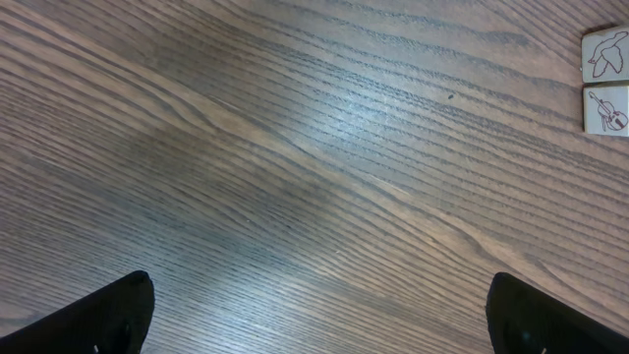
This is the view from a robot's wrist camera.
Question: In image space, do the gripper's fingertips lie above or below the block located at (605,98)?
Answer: The gripper's fingertips appear below the block located at (605,98) in the image.

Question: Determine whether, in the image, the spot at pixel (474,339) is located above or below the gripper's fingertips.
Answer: In the image, the spot at pixel (474,339) is below the gripper's fingertips.

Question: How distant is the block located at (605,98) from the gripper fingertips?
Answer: The fingertips are 21.9 cm from the block located at (605,98).

